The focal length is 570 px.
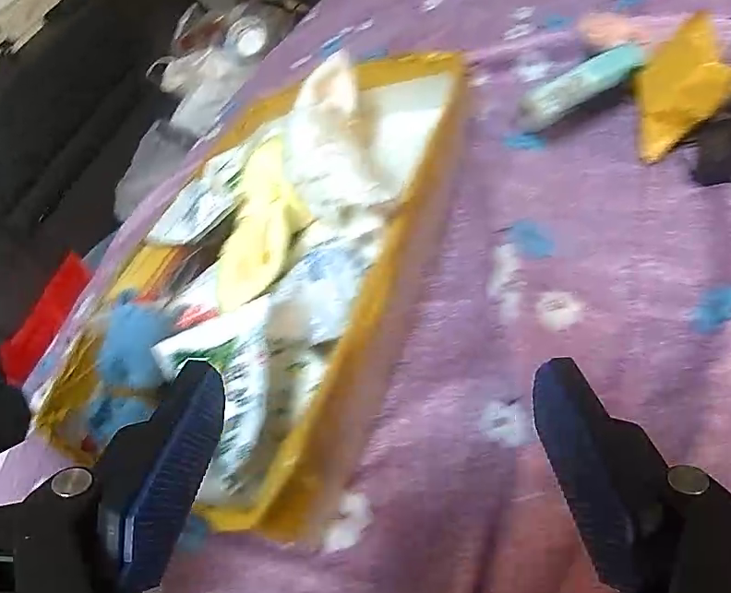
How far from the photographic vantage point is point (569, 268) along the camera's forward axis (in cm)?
23.9

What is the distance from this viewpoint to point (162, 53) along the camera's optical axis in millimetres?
1228

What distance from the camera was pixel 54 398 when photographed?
29.0 cm

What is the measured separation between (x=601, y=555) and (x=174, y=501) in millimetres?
69

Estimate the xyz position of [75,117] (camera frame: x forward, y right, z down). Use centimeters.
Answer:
(111.5, -65.8, -38.3)

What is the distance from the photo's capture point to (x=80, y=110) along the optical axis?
44.23 inches

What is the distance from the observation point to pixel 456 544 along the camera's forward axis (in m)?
0.186

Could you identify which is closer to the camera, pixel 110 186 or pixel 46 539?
pixel 46 539

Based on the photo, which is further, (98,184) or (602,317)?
(98,184)

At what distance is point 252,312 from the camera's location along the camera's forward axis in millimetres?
238

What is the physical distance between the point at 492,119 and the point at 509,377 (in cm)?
18.2

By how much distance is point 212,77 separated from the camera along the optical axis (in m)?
1.083

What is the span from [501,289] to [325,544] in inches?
4.90

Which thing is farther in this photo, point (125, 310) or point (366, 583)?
point (125, 310)

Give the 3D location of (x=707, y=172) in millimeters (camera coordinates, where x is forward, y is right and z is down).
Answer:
(230, 162, -54)

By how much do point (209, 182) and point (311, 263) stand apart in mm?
114

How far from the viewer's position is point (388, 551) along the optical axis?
0.196 metres

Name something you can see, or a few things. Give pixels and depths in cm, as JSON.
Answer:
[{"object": "blue knit toy", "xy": [135, 340], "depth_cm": 24.8}, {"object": "yellow tray", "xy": [425, 177], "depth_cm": 26.5}, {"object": "white cloth", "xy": [336, 131], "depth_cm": 28.9}, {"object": "dark sofa", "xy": [1, 144], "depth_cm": 100.9}, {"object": "teal tube", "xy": [580, 77], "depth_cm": 26.3}, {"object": "mustard pouch", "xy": [680, 85], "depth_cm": 23.0}]
